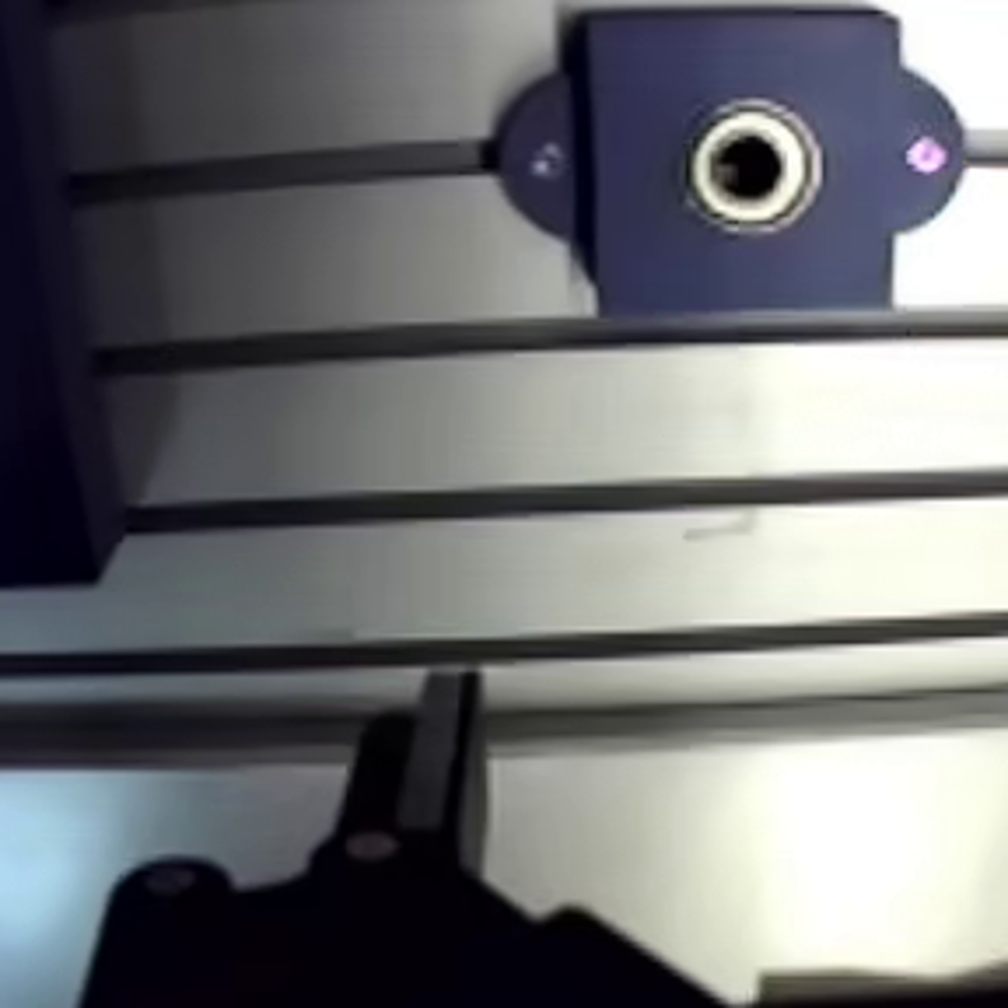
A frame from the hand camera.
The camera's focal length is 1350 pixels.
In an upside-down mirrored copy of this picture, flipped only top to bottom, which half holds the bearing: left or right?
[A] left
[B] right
[B]
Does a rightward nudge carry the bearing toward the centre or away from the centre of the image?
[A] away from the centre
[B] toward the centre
[A]
